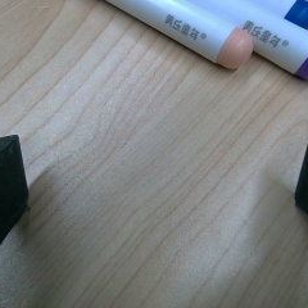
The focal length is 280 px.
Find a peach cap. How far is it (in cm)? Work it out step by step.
Position in the image: (234, 50)
Edge pixels: (223, 43), (250, 56)
Size in the image = sqrt((250 - 223)**2 + (56 - 43)**2) = 30 px
Real size ~ 1.2 cm
Distance = focal length * real size / size in the image = 280 * 1.2 / 30 = 11.2 cm
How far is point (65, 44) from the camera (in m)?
0.120
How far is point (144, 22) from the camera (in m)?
0.126
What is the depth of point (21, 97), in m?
0.110
